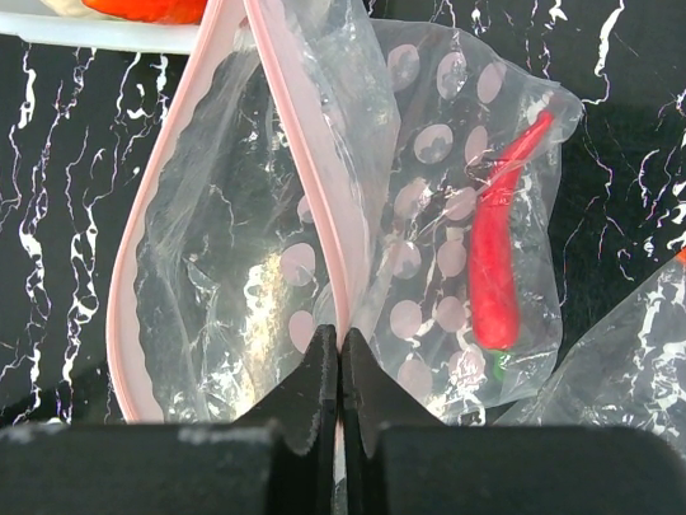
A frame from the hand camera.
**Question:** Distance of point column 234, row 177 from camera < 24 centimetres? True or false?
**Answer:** False.

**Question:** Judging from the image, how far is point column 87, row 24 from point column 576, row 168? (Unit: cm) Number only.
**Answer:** 34.0

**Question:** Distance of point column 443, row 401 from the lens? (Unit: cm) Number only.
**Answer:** 36.3

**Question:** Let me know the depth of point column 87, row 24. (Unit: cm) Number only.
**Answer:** 31.4

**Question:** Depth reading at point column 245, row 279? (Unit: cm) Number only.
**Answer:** 40.0

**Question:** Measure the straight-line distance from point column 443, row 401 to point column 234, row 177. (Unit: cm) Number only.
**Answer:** 23.8

